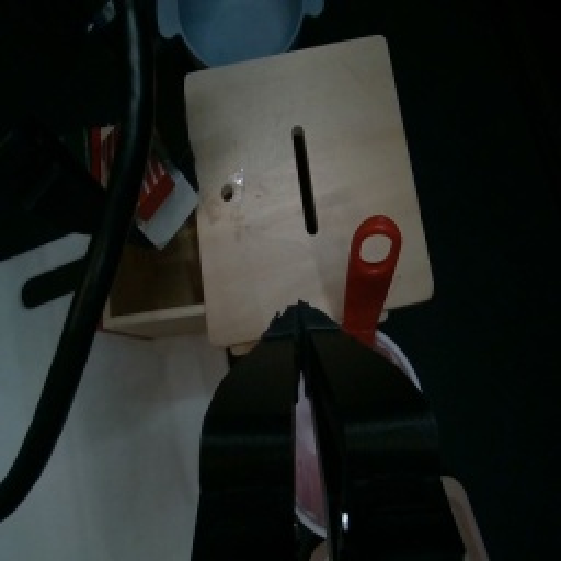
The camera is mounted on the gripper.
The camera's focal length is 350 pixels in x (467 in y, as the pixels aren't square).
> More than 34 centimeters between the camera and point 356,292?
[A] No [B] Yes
[A]
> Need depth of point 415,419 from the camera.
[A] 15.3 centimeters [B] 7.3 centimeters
[B]
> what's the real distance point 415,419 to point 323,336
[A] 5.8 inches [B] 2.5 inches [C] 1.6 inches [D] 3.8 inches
[C]
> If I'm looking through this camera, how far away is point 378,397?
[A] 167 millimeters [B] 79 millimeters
[B]
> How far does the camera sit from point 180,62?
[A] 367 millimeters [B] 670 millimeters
[A]
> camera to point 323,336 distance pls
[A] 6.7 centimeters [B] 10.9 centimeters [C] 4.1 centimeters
[B]
